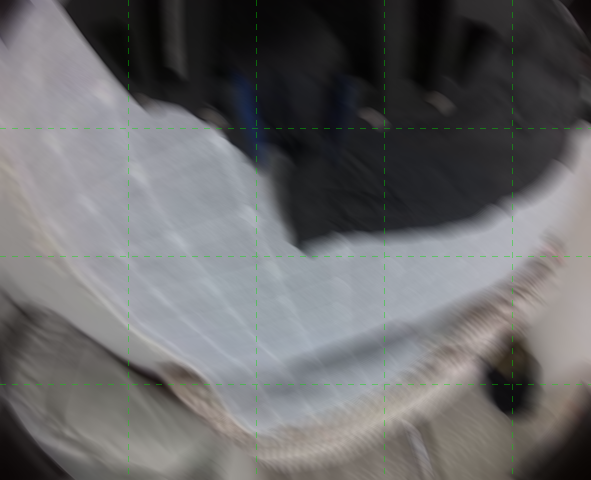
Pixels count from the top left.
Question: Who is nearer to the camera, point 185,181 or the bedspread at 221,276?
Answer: Point 185,181.

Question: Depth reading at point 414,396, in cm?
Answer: About 42.1 centimeters.

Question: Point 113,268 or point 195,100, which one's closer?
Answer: Point 195,100.

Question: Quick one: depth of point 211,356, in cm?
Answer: About 36.0 centimeters.

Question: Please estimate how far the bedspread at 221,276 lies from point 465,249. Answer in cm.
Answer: About 39.5 centimeters.

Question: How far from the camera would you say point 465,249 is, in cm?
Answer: About 32.5 centimeters.

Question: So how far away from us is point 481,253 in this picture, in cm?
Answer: About 35.8 centimeters.

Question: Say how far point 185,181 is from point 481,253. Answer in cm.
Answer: About 52.0 centimeters.

